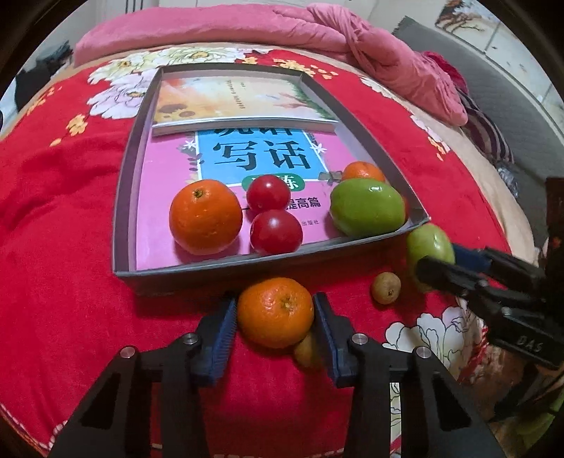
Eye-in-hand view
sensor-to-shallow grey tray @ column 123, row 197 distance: 10.2 centimetres
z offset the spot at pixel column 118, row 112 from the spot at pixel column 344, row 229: 2.1 centimetres
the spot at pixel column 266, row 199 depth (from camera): 13.0 centimetres
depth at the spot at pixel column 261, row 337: 9.9 centimetres
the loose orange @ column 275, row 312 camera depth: 9.8 centimetres
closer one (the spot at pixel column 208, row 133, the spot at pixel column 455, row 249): the spot at pixel column 455, row 249
